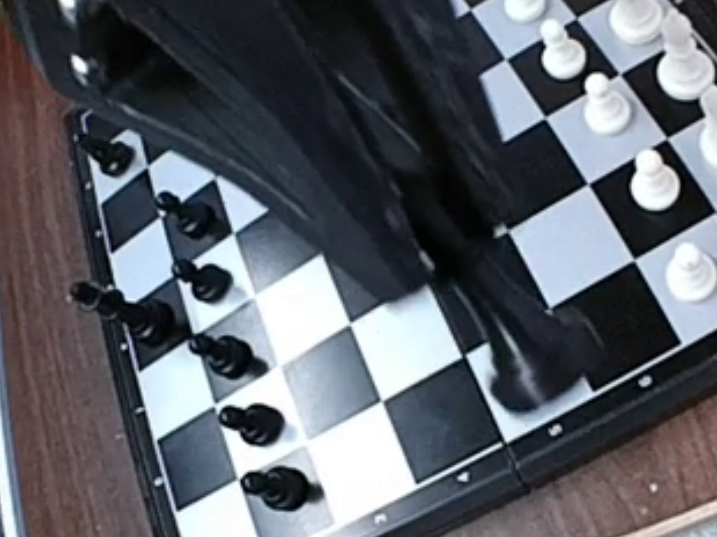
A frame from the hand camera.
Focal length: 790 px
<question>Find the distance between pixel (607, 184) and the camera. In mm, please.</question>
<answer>Looks like 252 millimetres.</answer>
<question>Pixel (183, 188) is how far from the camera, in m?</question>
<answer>About 0.340 metres.</answer>
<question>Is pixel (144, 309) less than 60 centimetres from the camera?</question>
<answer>yes</answer>
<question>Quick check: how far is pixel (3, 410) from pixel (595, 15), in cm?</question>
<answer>I'd say 33.7 centimetres.</answer>
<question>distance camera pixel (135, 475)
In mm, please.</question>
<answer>About 322 millimetres.</answer>
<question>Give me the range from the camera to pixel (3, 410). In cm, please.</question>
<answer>Looks like 37.8 centimetres.</answer>
